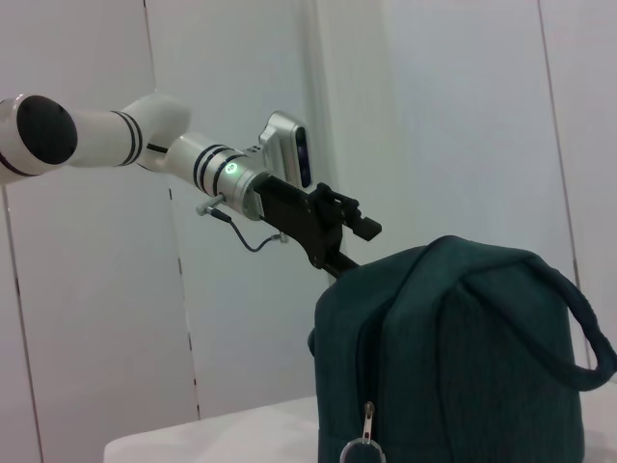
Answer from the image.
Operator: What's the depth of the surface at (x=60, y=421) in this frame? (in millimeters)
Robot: 1399 mm.
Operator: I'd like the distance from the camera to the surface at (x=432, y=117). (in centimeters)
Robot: About 93.5 cm.
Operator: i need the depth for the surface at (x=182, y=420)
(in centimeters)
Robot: 144.1 cm, roughly.
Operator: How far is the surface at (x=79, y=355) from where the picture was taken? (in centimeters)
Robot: Around 141.8 cm.
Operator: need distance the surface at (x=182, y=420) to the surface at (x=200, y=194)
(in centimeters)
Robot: 55.5 cm
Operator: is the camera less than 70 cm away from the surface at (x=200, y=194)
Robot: No.
